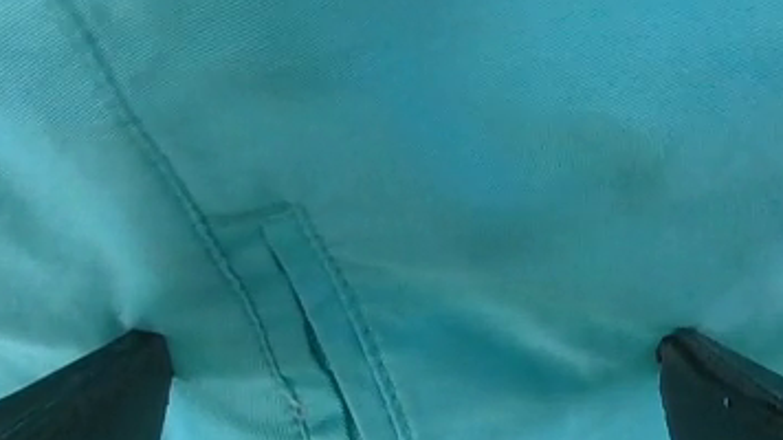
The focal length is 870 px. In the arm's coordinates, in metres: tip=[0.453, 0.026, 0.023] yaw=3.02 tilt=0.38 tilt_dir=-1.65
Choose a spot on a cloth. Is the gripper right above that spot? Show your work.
Cloth: pixel (410, 58)
Where the gripper would land: (407, 339)
Gap right in the picture ≈ 0.000 m
Gap up in the picture ≈ 0.049 m
Picture right, in the arm's axes = (cos(yaw), sin(yaw)) = (cos(3.02), sin(3.02)) = (-0.993, 0.121)
Picture up, in the arm's axes = (-sin(yaw), cos(yaw)) = (-0.121, -0.993)
Move = gap right * picture right + gap up * picture up = 0.000 * (-0.993, 0.121) + 0.049 * (-0.121, -0.993) = (-0.006, -0.049) m
Goal = tip + move = (0.453, 0.026) + (-0.006, -0.049) = (0.447, -0.023) m
Distance to move = sqrt((-0.006)^2 + (-0.049)^2) = 0.049 m
Lined up (within 0.02 m)? 0.049 >= 0.02, so no
